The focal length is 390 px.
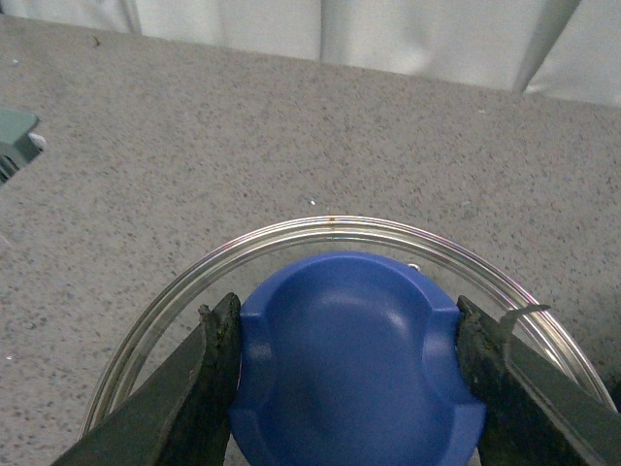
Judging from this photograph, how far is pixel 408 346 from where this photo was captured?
9.3cm

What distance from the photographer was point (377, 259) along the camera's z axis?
9.8cm

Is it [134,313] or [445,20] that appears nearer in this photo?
[134,313]

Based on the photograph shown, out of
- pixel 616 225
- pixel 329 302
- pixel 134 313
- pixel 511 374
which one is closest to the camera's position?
pixel 511 374

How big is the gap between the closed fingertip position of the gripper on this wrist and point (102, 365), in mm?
147

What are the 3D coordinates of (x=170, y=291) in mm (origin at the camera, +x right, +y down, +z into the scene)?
(-53, 20, 147)

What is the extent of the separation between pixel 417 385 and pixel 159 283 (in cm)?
16.9

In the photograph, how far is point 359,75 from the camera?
363mm

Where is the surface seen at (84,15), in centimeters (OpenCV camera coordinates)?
(-24.2, -24.1, 41.3)

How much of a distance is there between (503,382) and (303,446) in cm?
4.3

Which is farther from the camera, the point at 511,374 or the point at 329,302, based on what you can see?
the point at 329,302

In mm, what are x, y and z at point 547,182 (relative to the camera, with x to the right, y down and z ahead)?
(169, -41, 274)

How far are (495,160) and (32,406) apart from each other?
1.044 ft

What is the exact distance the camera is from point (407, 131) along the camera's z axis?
1.013 ft

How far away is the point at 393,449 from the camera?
3.19 inches

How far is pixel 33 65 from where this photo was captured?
0.373 meters

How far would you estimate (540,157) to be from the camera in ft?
0.953

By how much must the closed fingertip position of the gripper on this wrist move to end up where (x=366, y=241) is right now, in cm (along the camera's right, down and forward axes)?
(1.4, -1.8, 6.5)

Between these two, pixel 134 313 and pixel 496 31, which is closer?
pixel 134 313

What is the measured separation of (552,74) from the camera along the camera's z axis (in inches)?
12.90

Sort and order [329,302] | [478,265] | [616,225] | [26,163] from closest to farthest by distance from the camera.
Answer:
[329,302] < [478,265] < [616,225] < [26,163]

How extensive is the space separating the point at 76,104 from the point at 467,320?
36.5cm

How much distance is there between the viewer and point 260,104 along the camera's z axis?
1.084ft

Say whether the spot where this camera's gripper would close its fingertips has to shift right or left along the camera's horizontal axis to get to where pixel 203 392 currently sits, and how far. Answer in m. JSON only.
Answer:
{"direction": "left", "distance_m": 0.030}

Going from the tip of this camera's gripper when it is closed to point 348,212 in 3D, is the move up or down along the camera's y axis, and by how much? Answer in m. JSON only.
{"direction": "up", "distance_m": 0.036}

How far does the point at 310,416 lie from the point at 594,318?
194 millimetres

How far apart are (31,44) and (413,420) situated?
505mm
